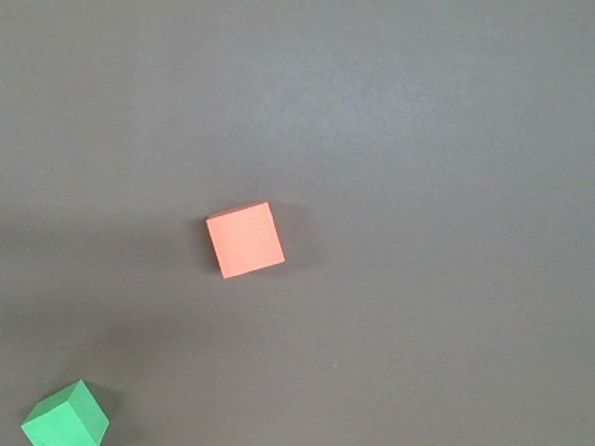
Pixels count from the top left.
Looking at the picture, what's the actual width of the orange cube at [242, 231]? approximately 60 mm
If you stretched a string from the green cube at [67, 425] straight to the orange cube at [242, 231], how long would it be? approximately 271 mm
